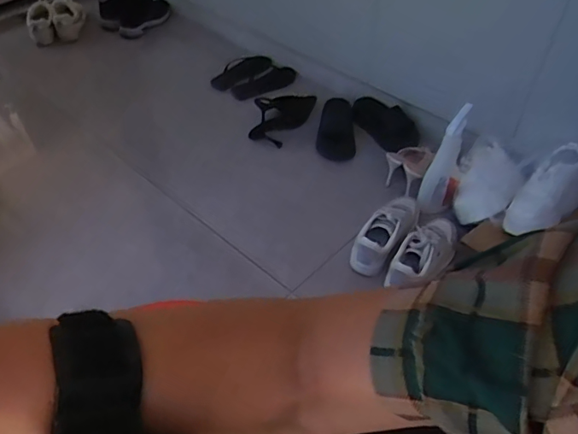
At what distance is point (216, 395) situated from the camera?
0.242 meters

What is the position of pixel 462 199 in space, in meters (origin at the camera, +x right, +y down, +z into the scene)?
(0.383, -0.039, 1.119)

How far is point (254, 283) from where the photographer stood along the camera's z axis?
1093 millimetres

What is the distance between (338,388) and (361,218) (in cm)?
96.8

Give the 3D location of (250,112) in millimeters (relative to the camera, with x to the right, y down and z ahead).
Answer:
(-110, -299, 1425)

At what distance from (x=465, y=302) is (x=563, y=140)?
1031 millimetres

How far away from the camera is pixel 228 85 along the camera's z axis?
5.224 ft

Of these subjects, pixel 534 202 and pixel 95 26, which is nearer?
pixel 534 202

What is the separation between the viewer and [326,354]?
0.270 meters

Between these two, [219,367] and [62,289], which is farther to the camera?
[62,289]

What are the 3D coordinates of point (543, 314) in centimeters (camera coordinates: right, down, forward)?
(10.3, 4.0, 20.7)

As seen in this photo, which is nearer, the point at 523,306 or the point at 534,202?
the point at 523,306

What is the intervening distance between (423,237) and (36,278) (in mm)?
868

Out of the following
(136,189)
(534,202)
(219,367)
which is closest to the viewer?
(219,367)

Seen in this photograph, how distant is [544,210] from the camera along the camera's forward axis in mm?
1043

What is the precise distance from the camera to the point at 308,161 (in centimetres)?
132.2

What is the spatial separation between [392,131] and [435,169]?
0.286 meters

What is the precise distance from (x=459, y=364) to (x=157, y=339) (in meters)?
0.137

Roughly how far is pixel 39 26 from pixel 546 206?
5.495 ft

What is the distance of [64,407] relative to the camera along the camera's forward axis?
201mm

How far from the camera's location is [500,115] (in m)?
1.169

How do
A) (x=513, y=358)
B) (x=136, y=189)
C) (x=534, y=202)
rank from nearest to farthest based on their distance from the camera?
1. (x=513, y=358)
2. (x=534, y=202)
3. (x=136, y=189)

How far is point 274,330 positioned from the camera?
272mm
